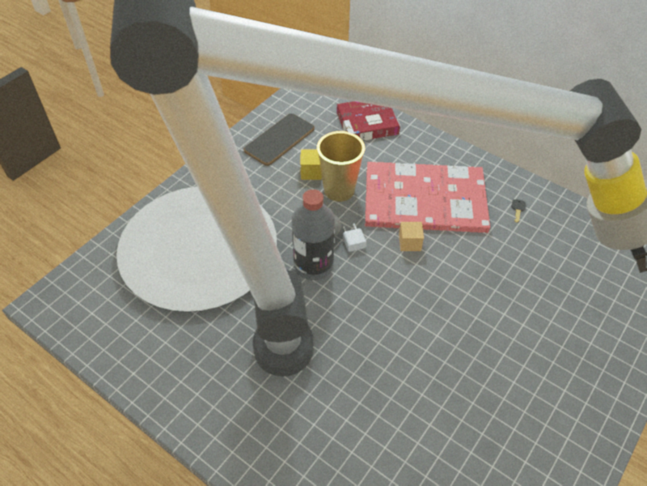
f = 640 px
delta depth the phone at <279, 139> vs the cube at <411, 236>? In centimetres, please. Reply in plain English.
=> Around 18.3 cm, I think.
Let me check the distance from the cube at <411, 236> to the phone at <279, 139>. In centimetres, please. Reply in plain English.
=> About 34.8 cm apart.
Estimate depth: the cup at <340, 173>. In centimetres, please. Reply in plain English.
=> Its depth is about 107.3 cm.
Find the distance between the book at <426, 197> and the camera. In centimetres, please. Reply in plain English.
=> Close to 113.0 cm.
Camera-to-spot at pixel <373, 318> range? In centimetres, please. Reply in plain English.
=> About 98.9 cm from the camera.
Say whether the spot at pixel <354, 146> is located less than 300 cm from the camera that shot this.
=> yes
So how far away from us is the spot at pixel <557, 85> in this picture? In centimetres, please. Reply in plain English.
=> Approximately 124.0 cm.
